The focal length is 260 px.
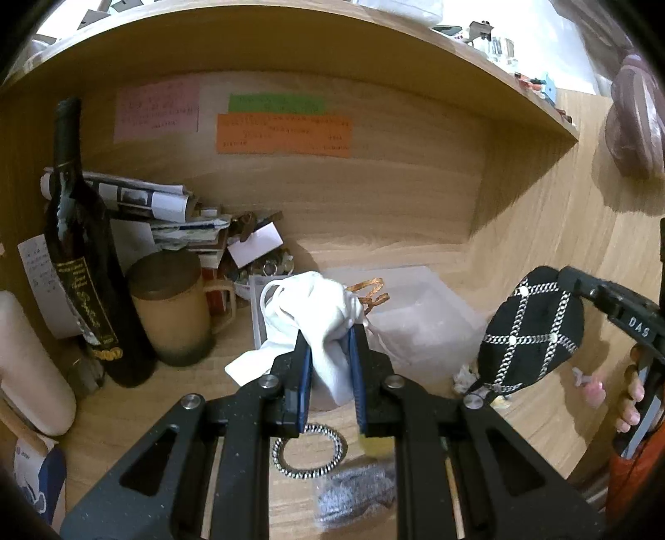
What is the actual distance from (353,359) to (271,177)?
32.8 cm

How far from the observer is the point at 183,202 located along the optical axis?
0.721 ft

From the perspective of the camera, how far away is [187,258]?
9.61 inches

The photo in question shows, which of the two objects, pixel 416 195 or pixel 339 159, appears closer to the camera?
pixel 339 159

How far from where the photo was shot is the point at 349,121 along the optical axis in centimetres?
34.3

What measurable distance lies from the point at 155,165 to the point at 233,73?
173 mm

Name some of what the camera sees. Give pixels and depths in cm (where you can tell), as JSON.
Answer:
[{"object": "orange note", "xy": [284, 135], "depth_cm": 32.9}, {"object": "clear plastic box", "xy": [420, 328]}]

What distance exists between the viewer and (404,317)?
0.370 metres

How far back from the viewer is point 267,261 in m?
0.344

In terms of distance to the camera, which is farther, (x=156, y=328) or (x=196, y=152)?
(x=196, y=152)

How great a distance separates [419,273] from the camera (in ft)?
1.196

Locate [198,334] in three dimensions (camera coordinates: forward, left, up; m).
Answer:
(0.240, 0.143, -0.071)

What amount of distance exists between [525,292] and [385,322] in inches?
8.30

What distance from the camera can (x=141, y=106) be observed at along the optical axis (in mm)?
231

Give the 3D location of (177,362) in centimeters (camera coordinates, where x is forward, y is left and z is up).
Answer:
(23.6, 17.4, -10.6)

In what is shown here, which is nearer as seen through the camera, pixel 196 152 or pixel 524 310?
pixel 524 310

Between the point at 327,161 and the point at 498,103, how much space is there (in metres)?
0.281

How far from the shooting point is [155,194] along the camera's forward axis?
0.203 metres
